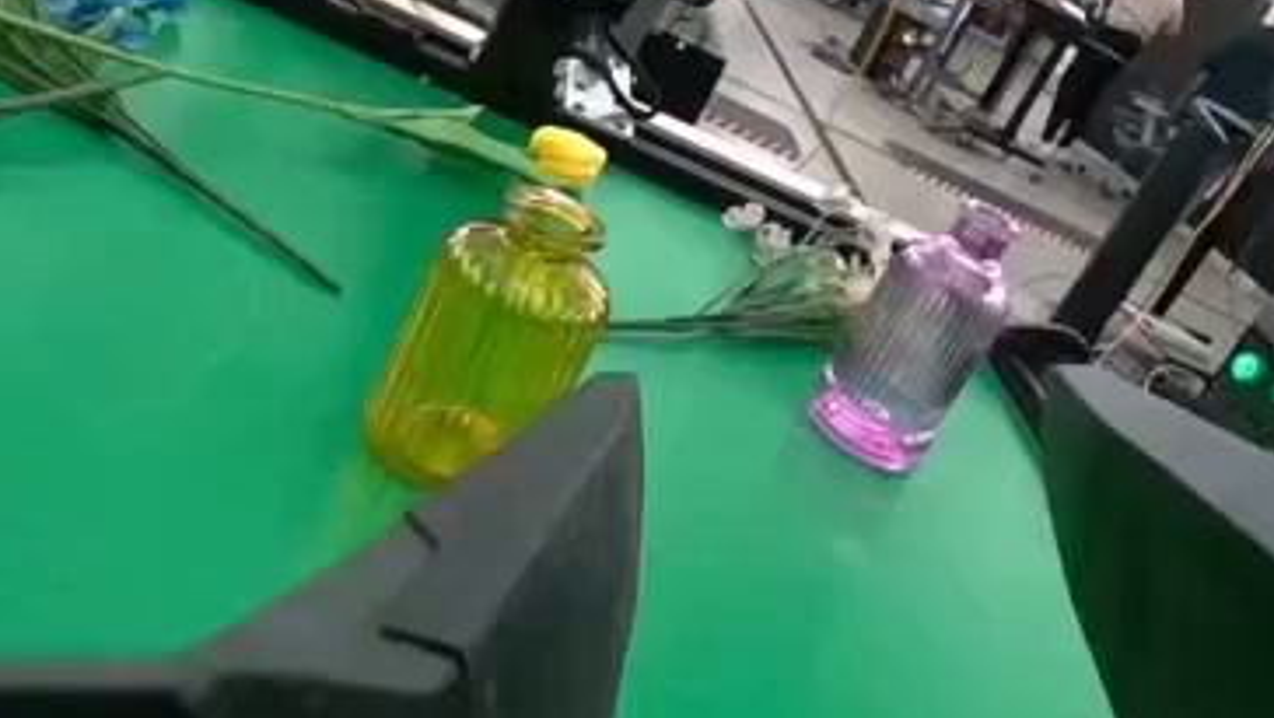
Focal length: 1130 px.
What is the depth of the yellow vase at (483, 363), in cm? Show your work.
True span ≈ 12.9 cm
Endpoints: (424, 484), (593, 145)
Apparent span = sqrt((593 - 424)^2 + (484 - 145)^2) = 379 px
Distance = focal length * true span / apparent span = 1130 * 12.9 / 379 = 38.5 cm
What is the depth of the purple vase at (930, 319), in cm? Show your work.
True span ≈ 13.5 cm
Endpoints: (848, 453), (997, 211)
Apparent span = sqrt((997 - 848)^2 + (453 - 211)^2) = 284 px
Distance = focal length * true span / apparent span = 1130 * 13.5 / 284 = 53.7 cm
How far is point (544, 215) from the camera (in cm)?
36.7
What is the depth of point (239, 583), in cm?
29.6
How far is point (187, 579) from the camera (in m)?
0.29
